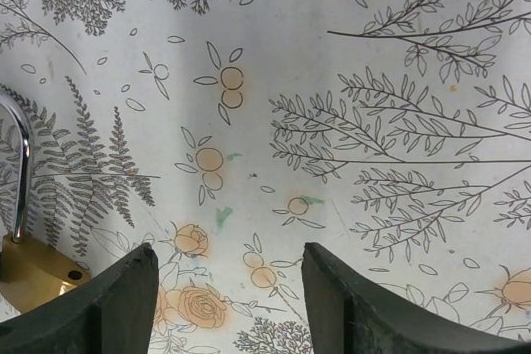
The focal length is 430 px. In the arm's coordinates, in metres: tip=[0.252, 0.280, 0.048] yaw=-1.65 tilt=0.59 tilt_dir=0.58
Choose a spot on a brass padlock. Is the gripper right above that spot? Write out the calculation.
Brass padlock: pixel (41, 274)
Going straight down, the gripper lands at: (269, 204)
Offset right in the image ≈ -0.130 m
Offset up in the image ≈ -0.059 m
Image right, in the arm's axes = (cos(yaw), sin(yaw)) = (cos(-1.65), sin(-1.65)) = (-0.079, -0.997)
Image up, in the arm's axes = (-sin(yaw), cos(yaw)) = (0.997, -0.079)
Move = offset right × image right + offset up × image up = -0.130 × (-0.079, -0.997) + (-0.059) × (0.997, -0.079) = (-0.049, 0.134) m
Target = tip + move = (0.252, 0.280) + (-0.049, 0.134) = (0.203, 0.414) m
Length of the move = √((-0.049)² + 0.134²) = 0.143 m
Lined up (within 0.02 m)? 0.143 ≥ 0.02, so no
